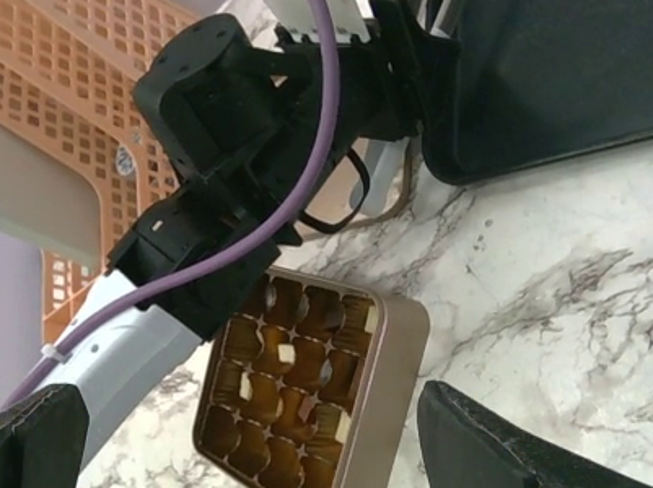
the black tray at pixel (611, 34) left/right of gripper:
right
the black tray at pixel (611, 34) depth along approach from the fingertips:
0.325 metres
